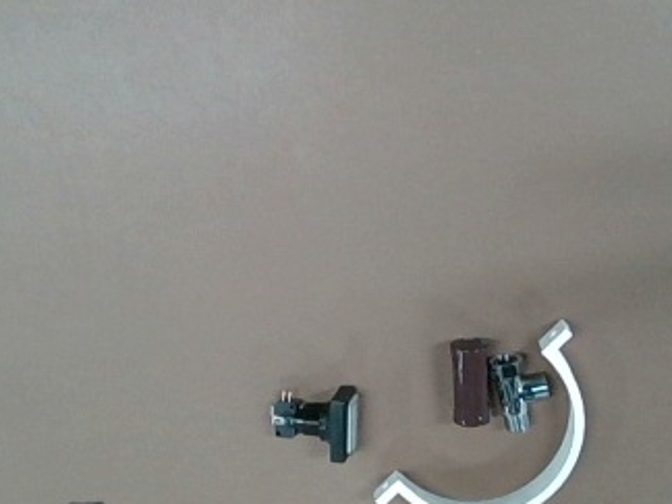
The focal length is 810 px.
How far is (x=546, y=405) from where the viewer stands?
608mm

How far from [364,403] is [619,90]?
0.984 ft

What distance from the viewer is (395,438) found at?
62.4cm

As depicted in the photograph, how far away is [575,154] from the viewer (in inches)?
22.44

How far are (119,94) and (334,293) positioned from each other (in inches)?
8.36

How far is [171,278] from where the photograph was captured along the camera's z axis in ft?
2.014

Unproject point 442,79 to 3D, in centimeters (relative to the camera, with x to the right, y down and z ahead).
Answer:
(7.7, -12.2, 56.8)

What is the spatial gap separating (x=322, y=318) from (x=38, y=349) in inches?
8.69

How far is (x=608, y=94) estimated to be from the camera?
560 millimetres

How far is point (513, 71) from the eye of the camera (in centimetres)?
56.2

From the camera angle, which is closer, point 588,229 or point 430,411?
point 588,229

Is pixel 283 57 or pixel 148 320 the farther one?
pixel 148 320

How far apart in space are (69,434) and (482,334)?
332mm

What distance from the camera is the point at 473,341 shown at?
60.0cm

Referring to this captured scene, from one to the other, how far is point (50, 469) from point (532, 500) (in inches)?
14.91

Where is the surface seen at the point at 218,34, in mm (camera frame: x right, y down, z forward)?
(-82, -154, 575)

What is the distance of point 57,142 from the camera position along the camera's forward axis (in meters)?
0.600

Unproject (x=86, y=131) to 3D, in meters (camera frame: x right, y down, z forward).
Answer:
(-0.180, -0.087, 0.597)

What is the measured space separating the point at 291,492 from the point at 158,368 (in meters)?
0.143

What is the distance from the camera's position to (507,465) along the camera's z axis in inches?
24.45
